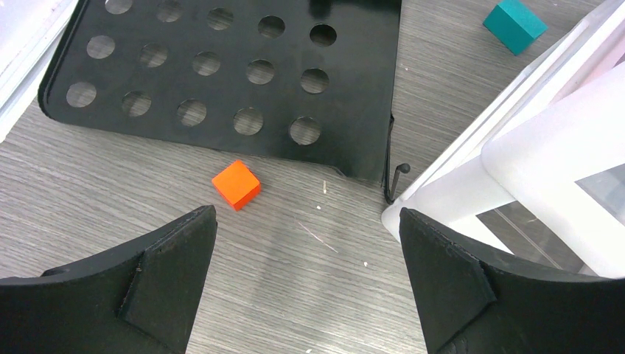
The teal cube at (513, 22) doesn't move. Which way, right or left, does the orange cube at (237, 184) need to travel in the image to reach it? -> Right.
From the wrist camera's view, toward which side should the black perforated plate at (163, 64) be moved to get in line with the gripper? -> Right.
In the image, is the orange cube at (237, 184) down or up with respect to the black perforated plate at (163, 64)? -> Down.
